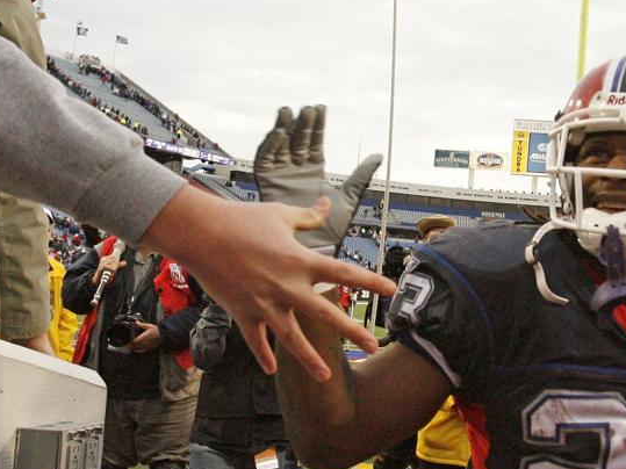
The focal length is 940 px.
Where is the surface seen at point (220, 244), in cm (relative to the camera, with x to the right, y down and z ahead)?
(-9, 1, 91)

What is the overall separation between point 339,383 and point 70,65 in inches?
2171

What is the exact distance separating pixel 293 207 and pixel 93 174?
25cm

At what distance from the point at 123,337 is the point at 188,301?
1.55 feet

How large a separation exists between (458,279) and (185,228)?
36.6 inches

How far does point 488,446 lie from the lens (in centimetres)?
178

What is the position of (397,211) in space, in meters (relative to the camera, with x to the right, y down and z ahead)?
(5.29, -1.41, 58.13)

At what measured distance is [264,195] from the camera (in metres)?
1.15

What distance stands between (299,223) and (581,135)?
3.61 ft

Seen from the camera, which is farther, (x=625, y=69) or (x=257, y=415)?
(x=257, y=415)

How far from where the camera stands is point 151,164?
2.95ft

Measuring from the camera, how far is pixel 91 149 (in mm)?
877

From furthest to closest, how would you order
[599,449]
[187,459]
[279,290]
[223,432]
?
[187,459], [223,432], [599,449], [279,290]

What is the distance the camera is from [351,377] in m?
1.72

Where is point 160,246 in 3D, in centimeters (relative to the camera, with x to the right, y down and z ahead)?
(-14, 1, 91)

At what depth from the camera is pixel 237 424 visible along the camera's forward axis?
165 inches

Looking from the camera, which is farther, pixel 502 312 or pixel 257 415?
pixel 257 415

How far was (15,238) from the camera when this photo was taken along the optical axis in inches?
77.5

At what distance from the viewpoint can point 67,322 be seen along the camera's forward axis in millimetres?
5778

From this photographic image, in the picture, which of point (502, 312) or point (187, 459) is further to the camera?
point (187, 459)

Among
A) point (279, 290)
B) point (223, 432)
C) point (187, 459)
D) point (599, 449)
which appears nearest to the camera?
point (279, 290)

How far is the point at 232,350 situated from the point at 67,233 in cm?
3326

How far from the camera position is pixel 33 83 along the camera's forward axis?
884mm
